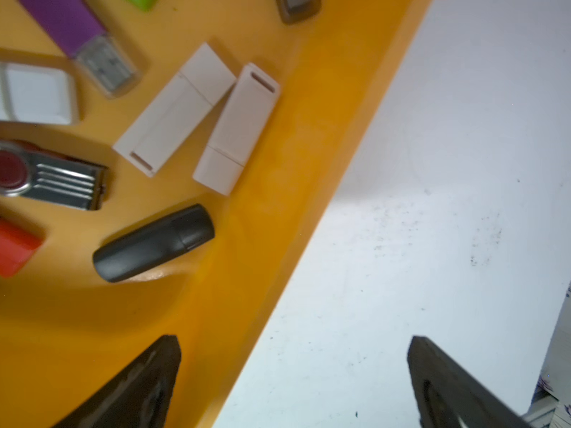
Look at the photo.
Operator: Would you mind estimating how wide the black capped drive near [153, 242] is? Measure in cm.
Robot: 1.9 cm
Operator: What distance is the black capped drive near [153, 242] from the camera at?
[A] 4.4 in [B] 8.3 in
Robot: A
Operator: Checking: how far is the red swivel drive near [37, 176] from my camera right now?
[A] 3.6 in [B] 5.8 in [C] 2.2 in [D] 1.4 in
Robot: A
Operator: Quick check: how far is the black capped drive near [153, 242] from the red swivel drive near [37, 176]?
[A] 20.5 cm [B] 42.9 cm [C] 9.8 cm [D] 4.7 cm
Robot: D
